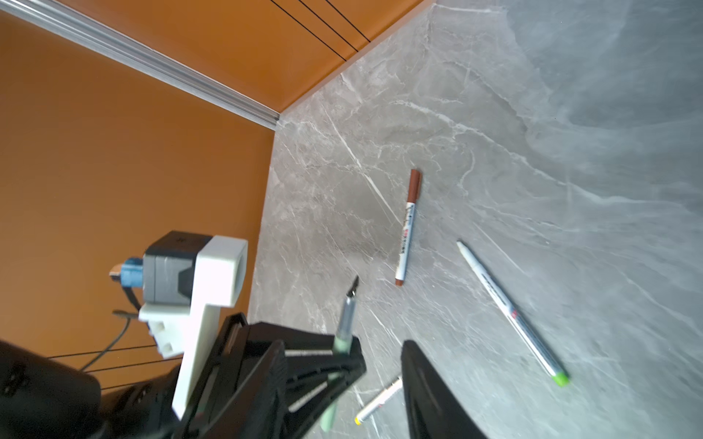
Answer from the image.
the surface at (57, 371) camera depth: 13.6 centimetres
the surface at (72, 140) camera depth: 51.0 centimetres
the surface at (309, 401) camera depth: 16.8 centimetres
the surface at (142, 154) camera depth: 58.0 centimetres
